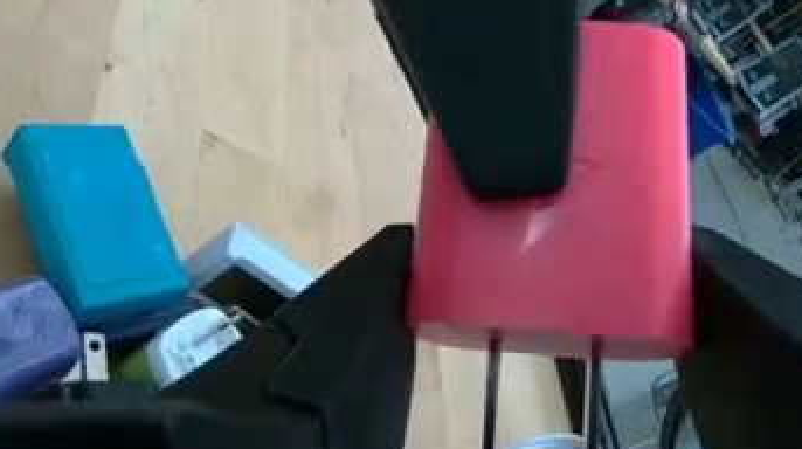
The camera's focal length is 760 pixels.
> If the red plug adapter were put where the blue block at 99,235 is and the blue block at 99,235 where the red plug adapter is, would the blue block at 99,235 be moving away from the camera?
No.
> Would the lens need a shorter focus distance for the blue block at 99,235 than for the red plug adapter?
No.
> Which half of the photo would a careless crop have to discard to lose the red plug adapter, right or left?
Right.
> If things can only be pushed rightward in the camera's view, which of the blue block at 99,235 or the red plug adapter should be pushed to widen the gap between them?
The red plug adapter.
